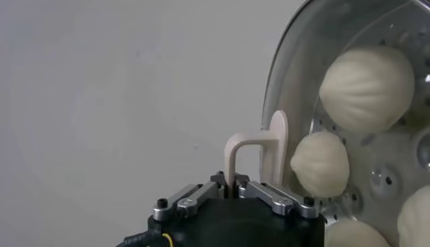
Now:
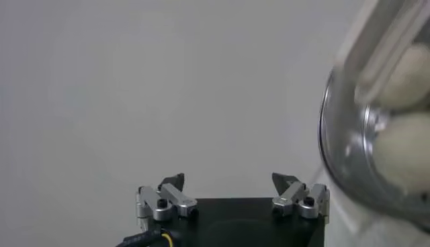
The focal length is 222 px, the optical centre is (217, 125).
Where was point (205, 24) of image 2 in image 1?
[135, 117]
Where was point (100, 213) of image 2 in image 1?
out of view
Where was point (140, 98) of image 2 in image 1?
[93, 208]
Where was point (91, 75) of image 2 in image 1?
[32, 203]
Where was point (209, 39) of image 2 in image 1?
[144, 130]
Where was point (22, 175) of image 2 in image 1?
out of view
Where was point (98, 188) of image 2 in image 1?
out of view
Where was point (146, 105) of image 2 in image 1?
[101, 213]
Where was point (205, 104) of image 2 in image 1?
[162, 192]
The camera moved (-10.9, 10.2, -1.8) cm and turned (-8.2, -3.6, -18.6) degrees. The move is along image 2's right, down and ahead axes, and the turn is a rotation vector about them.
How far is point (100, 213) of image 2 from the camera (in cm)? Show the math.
Same point in image 1: out of view, so can't triangulate
Estimated depth ≈ 76.4 cm
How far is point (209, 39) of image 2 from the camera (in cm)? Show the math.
Same point in image 1: (144, 130)
Lens distortion: small
With the camera's turn undone = (144, 130) rotated by (8.2, 3.6, 18.6) degrees = (165, 78)
Disparity in x = 165 - 209 = -44 px
Pixels from centre = 165 - 217 = -52 px
Depth = (focal length * move right - pixels from centre * move ahead) / disparity = (222 * (-10.9) - (-52) * (-1.8)) / (-44) = (-2419.8 - 93.6) / (-44) = -2513.4 / (-44) = 57.1 cm
